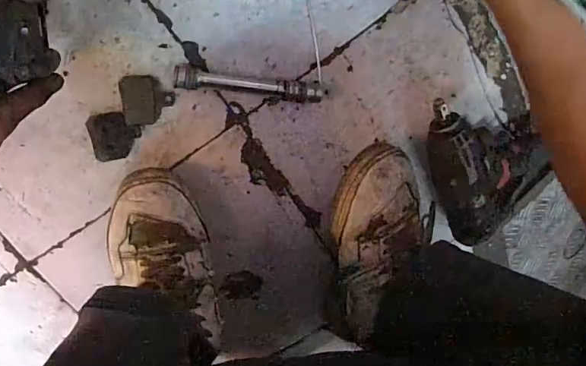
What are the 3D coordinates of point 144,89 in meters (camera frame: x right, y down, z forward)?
(-0.144, -0.092, 0.435)

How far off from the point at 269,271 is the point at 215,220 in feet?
0.316

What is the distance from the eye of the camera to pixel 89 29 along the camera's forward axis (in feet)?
1.312

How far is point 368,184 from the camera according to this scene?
0.457 meters

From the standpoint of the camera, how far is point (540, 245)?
0.608m

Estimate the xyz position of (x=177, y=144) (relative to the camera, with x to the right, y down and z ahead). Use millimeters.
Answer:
(-117, -39, 465)

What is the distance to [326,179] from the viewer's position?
52.0 centimetres

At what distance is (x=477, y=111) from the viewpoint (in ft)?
1.735

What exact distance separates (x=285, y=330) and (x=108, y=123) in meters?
0.345

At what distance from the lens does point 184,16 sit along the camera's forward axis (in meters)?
0.419

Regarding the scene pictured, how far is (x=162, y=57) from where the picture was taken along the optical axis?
0.427 m

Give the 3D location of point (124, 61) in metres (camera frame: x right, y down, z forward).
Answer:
(-0.160, -0.119, 0.419)

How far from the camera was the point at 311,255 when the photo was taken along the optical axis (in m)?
0.558

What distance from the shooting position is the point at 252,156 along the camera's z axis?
49.1 cm
